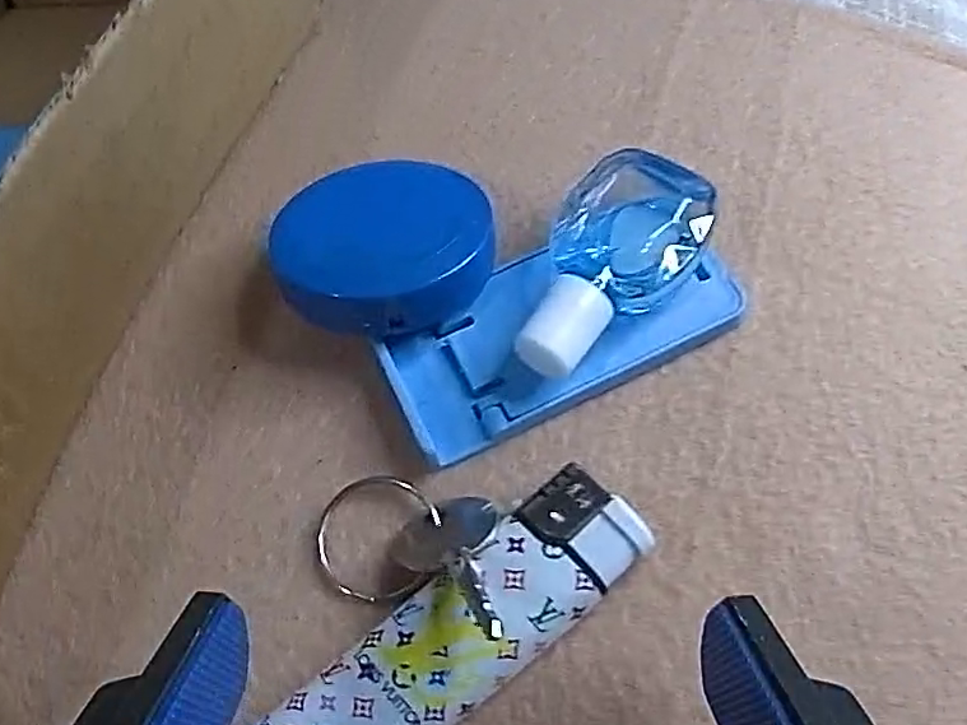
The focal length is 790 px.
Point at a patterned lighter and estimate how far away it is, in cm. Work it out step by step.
Position in the image: (455, 649)
Opposite edges: (410, 596), (494, 694)
Size in the image = sqrt((494 - 410)^2 + (694 - 596)^2) = 129 px
Real size ≈ 2.3 cm
Distance from the camera = focal length * real size / size in the image = 790 * 2.3 / 129 = 14.1 cm
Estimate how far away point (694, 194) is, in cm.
15.6
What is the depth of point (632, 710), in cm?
13.4
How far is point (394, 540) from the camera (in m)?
0.152
